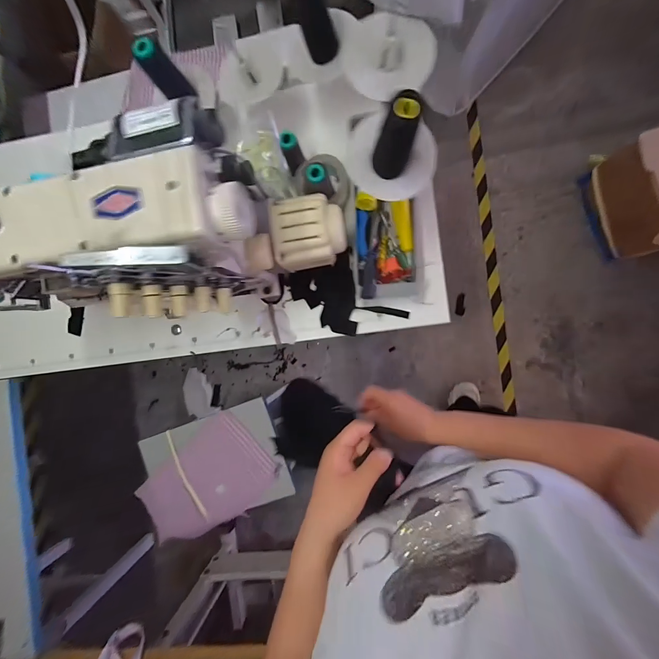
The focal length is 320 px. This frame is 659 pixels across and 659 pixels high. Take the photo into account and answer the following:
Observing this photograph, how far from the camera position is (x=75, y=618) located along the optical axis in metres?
1.08

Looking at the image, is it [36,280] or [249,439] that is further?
[249,439]

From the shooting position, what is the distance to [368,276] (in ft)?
1.95

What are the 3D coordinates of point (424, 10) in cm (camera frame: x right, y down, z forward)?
(12.0, -40.1, 39.9)

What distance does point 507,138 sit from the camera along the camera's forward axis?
1416mm

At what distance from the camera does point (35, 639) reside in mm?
761

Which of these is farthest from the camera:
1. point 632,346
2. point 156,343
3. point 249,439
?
point 632,346

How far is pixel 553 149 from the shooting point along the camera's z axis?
4.477 ft

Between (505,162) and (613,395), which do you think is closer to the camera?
(613,395)

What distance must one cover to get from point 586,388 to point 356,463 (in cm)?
148.2

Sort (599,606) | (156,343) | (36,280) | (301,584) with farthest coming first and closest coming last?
(156,343) > (36,280) > (301,584) > (599,606)

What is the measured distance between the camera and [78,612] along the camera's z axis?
3.575 ft

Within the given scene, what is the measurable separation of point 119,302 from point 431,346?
4.051 ft

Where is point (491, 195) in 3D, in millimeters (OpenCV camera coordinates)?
(727, -599, 1419)

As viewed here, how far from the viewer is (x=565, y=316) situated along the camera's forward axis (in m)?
1.38

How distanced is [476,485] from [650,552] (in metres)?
0.12

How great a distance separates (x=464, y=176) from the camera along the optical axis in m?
1.39

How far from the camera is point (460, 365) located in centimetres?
137.0

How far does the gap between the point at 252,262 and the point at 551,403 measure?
140.2cm

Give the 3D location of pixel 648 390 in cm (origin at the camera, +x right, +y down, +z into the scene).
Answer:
(119.9, 23.0, 119.3)

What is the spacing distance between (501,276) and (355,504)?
53.96 inches

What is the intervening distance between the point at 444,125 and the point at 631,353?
3.891 ft

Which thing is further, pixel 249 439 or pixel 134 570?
pixel 134 570
